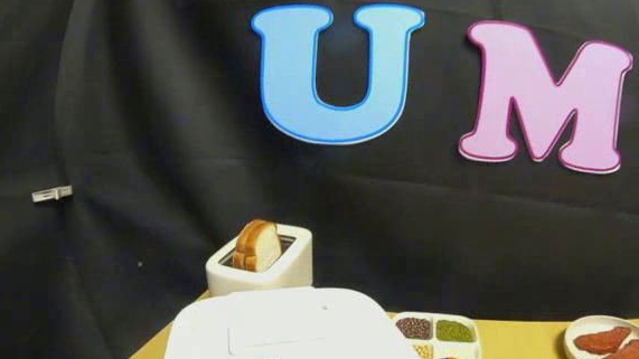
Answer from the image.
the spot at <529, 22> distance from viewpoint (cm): 52.0
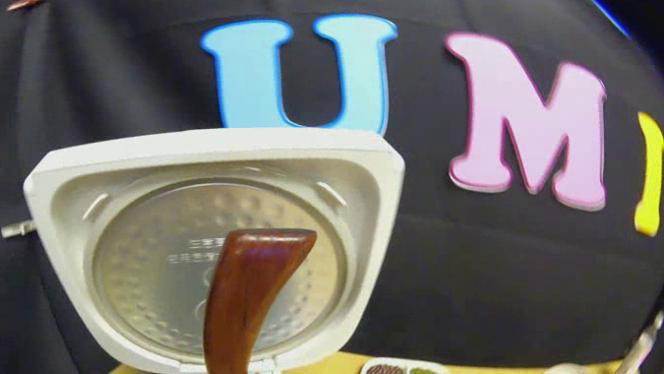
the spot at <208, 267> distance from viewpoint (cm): 16.8
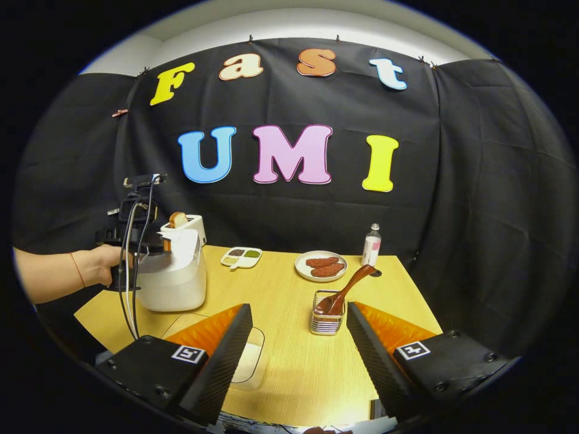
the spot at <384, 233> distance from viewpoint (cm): 87.5
